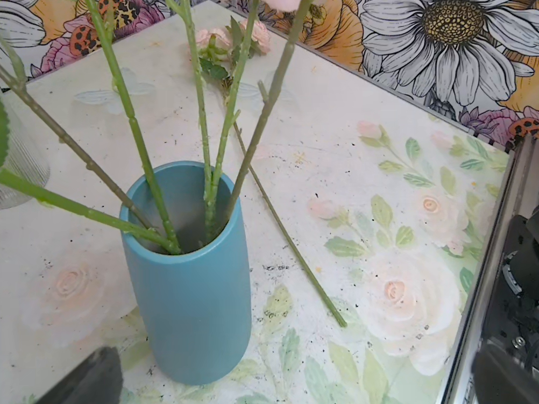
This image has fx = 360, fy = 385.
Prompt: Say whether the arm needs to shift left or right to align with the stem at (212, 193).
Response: left

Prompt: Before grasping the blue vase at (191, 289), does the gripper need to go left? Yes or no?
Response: Yes

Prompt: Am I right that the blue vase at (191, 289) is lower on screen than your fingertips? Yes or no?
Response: No

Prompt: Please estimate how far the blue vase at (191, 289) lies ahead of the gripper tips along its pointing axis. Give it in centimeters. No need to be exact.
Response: 10

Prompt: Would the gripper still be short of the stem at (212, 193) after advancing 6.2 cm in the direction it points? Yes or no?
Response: Yes

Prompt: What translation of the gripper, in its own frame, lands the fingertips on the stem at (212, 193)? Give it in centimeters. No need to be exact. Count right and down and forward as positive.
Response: [-6, 4, 14]

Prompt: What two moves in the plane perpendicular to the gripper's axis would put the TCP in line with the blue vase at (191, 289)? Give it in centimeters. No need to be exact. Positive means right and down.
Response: [-7, 8]

